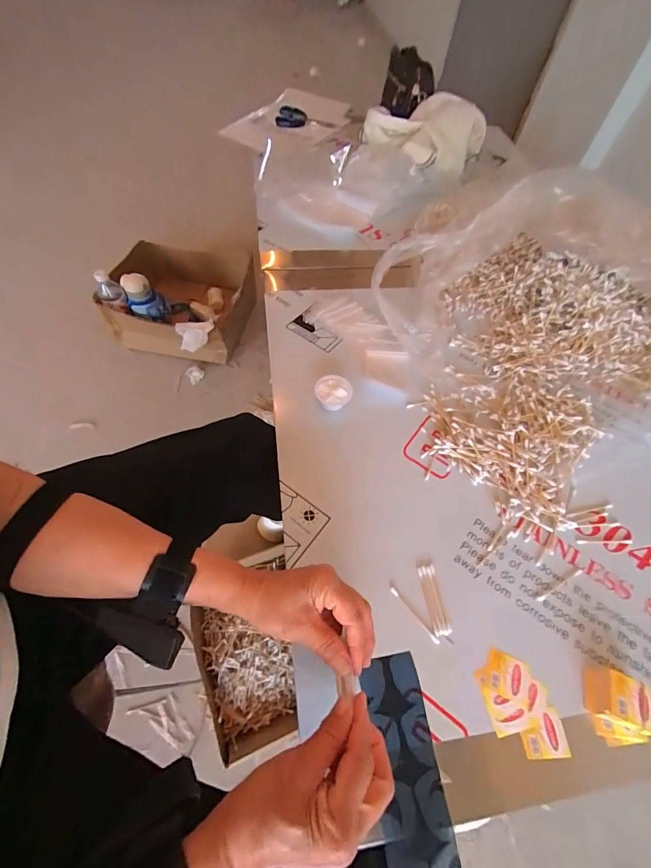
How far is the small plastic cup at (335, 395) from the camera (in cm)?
54.3
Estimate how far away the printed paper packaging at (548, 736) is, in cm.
36.2
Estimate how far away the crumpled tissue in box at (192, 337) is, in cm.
108.1
